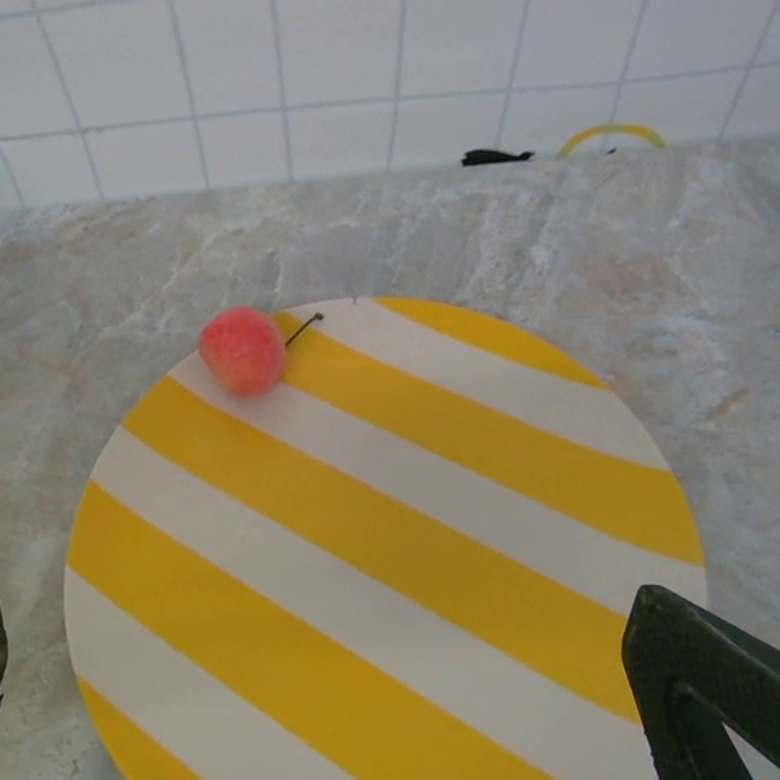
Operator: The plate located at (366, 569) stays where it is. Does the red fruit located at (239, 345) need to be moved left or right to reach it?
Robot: Right
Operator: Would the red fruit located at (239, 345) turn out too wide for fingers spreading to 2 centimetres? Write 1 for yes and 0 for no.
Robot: 1
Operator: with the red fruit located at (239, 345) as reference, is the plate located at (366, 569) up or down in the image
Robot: Down
